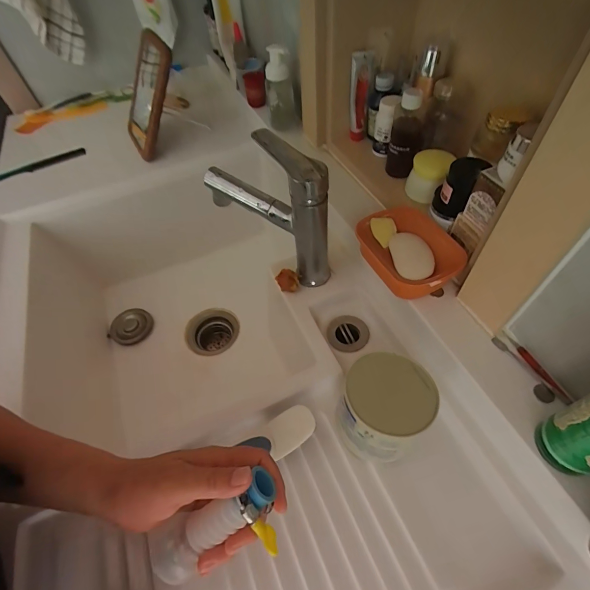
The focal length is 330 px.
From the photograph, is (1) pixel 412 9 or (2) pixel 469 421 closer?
(2) pixel 469 421

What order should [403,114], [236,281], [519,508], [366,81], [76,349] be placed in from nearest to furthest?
[519,508] → [403,114] → [366,81] → [76,349] → [236,281]

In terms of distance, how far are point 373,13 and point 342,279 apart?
377 millimetres

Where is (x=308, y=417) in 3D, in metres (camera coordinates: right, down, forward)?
(0.014, 0.132, 0.360)

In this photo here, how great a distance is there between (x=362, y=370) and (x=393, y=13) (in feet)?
1.642

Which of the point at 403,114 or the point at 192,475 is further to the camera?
the point at 403,114

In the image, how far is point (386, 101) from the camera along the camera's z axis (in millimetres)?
524

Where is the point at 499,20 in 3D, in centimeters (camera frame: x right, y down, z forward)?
(29.6, -39.8, 48.5)

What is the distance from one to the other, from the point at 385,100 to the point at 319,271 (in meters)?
0.288

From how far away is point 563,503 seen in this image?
0.993 ft

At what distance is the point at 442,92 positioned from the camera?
1.487ft

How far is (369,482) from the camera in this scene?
0.361 metres

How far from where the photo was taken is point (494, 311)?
14.53 inches

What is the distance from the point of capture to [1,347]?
0.523 metres

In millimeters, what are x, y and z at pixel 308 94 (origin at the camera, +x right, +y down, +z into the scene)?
(25, -359, 601)

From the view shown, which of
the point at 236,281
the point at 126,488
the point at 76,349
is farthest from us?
the point at 236,281

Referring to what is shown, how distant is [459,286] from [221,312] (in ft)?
1.566

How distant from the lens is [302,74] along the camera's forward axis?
1.907ft

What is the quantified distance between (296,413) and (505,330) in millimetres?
253

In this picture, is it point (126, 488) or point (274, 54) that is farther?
point (274, 54)

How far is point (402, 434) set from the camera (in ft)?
1.008

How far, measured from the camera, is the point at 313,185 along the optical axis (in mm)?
361

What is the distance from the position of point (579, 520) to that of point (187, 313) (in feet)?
2.691
